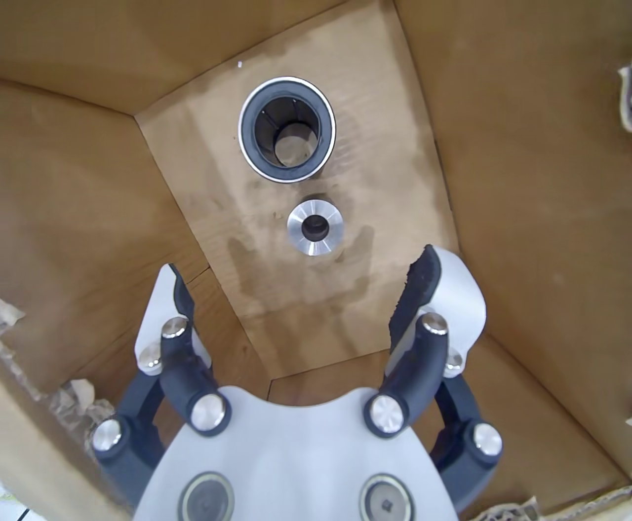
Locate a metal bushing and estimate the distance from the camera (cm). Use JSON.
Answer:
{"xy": [316, 227], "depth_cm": 15.4}

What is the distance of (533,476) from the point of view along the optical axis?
0.336ft

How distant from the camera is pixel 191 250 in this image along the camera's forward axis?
200 mm

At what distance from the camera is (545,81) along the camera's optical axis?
0.078 meters

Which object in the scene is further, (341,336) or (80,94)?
(341,336)

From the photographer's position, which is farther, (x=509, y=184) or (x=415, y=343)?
(x=509, y=184)

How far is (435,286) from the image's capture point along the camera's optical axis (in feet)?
0.271

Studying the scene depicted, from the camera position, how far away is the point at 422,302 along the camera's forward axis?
8.2 cm

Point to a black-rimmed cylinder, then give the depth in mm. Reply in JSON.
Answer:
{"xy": [288, 128], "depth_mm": 179}

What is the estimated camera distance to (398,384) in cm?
6.3

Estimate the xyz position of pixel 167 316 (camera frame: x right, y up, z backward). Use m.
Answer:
(-0.053, -0.025, -0.087)

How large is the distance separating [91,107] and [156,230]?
91mm

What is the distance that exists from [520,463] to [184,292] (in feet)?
0.651

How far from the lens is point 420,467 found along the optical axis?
0.048 m

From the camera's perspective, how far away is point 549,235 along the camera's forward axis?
0.103 meters

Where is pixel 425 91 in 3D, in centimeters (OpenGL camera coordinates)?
(8.6, 11.5, -16.2)

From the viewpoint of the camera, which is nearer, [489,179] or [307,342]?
[489,179]

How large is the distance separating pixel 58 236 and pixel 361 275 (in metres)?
0.200

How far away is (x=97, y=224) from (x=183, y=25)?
0.397ft
